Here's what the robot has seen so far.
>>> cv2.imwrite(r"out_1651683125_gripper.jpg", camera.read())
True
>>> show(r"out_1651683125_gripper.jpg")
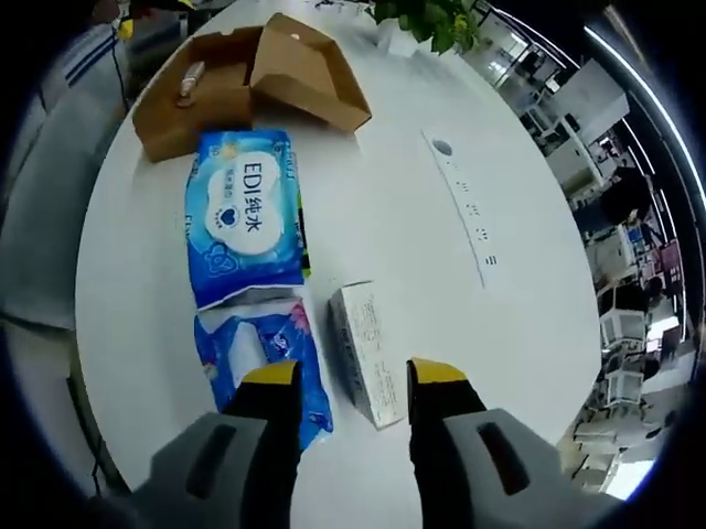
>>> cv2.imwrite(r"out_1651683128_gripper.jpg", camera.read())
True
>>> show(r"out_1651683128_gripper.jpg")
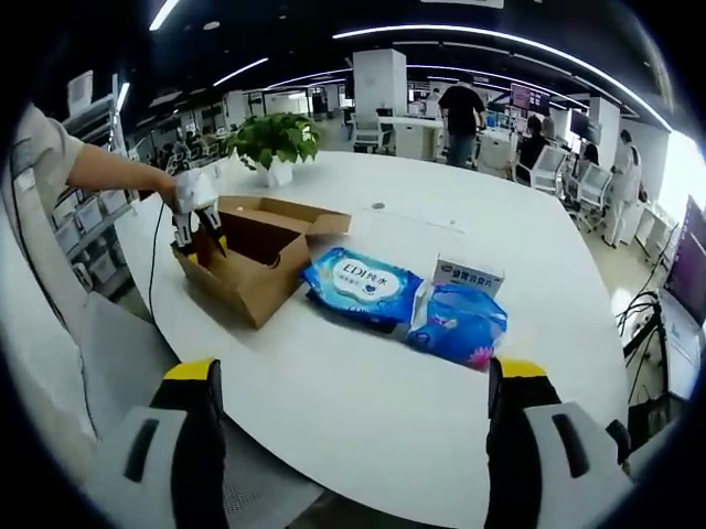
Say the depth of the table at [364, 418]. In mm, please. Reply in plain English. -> It's roughly 229 millimetres from the lens.
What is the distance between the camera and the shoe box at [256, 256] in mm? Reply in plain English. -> 483 millimetres, roughly.
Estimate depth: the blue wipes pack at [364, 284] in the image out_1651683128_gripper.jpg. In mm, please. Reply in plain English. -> Looks like 354 millimetres.
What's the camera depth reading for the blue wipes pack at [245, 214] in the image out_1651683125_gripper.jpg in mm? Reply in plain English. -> That's 190 millimetres.
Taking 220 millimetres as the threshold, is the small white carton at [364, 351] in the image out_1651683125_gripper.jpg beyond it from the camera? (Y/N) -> N
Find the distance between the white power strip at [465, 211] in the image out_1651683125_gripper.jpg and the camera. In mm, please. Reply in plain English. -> I'd say 318 millimetres.
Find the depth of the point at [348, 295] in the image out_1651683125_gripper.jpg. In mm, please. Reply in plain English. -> About 169 millimetres from the camera.
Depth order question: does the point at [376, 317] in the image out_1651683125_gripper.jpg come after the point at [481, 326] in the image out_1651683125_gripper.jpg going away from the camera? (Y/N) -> N
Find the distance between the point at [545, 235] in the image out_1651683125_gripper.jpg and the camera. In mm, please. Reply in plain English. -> 388 millimetres, roughly.
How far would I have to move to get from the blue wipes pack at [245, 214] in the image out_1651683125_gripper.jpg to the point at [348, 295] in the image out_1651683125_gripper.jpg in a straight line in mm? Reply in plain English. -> It's about 117 millimetres.
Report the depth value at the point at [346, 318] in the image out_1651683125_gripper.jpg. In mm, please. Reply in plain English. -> About 167 millimetres from the camera.
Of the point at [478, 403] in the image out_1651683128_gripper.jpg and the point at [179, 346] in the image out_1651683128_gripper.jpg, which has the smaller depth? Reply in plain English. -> Should be the point at [478, 403] in the image out_1651683128_gripper.jpg.
